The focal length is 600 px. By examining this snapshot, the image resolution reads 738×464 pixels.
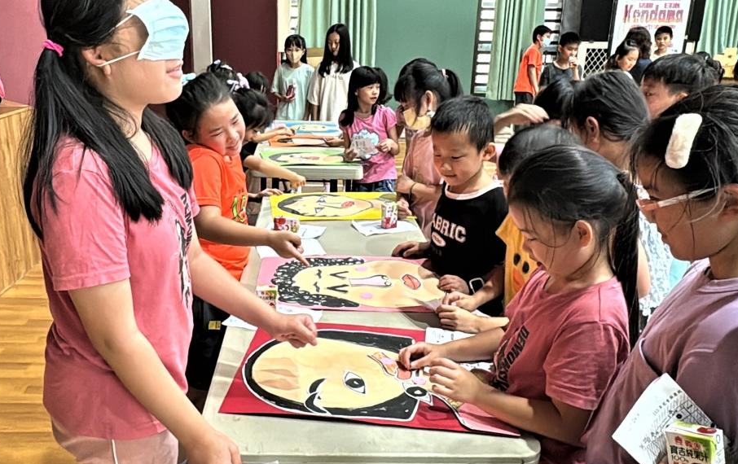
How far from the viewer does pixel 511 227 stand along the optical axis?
1.67 meters

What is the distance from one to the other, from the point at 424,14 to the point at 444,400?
720cm

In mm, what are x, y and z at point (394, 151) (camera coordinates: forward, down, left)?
(3464, -465, -147)

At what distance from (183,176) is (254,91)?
1720 mm

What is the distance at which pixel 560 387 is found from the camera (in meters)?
1.05

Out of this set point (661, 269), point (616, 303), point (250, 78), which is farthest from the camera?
point (250, 78)

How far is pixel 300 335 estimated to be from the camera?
1.29 meters

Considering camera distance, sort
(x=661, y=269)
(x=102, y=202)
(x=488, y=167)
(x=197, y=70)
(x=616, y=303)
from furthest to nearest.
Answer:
(x=488, y=167) > (x=197, y=70) > (x=661, y=269) > (x=616, y=303) > (x=102, y=202)

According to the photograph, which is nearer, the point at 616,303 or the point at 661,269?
the point at 616,303

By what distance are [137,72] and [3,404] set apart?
7.01ft

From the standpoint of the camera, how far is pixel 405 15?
762 centimetres

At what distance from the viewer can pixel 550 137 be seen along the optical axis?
1.63 meters

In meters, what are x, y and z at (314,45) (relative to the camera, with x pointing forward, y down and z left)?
(7.48, -2.32, 0.67)

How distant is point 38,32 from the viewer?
170 inches

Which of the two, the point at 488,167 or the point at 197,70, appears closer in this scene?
the point at 197,70

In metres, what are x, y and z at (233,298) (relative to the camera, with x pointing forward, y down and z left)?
(1.30, 0.14, 0.29)

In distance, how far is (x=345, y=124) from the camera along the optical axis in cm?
365

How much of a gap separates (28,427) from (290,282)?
4.59 feet

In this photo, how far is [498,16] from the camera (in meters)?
7.54

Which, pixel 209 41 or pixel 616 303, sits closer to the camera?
pixel 616 303

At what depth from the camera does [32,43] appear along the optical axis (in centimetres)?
426

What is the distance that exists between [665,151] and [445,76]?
228 cm

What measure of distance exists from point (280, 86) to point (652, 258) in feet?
14.7
